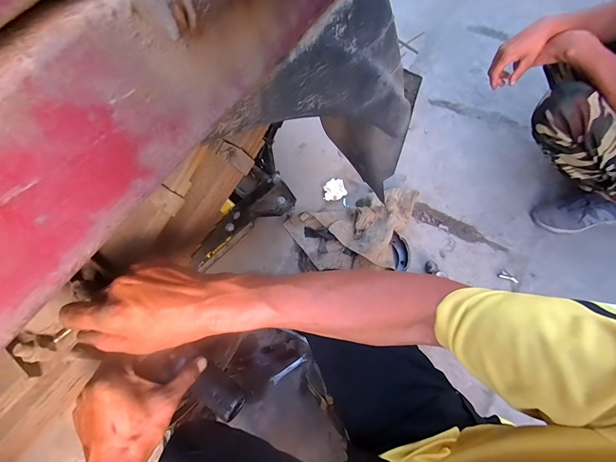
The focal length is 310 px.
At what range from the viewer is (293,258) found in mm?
947

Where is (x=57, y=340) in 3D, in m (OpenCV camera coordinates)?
(-0.262, 0.115, 0.322)

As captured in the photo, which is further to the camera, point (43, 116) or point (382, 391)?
point (382, 391)

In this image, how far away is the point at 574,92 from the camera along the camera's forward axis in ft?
2.264

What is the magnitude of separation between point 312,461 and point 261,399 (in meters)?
0.188

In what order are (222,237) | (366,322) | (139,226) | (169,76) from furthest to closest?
(222,237) > (139,226) > (366,322) > (169,76)

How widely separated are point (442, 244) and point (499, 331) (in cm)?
74.6

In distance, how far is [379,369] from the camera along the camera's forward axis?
1.742 feet

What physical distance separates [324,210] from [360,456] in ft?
2.269

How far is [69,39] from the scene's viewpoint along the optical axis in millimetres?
73

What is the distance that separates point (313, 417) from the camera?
78.7 centimetres

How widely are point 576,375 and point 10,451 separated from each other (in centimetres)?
56.6

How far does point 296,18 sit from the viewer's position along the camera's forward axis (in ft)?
0.422

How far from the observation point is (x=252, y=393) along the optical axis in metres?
0.793

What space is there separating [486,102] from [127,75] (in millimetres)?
1354

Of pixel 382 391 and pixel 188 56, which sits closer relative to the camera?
pixel 188 56

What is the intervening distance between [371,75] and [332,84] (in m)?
0.043

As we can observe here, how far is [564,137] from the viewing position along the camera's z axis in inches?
28.33

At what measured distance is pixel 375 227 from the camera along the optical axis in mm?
924

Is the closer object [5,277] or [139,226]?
[5,277]

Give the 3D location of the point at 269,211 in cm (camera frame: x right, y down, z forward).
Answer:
(-11.6, -5.9, 92.6)

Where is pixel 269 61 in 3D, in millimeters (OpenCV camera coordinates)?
(-16, -69, 126)

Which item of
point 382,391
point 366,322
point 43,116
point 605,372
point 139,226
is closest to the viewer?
point 43,116
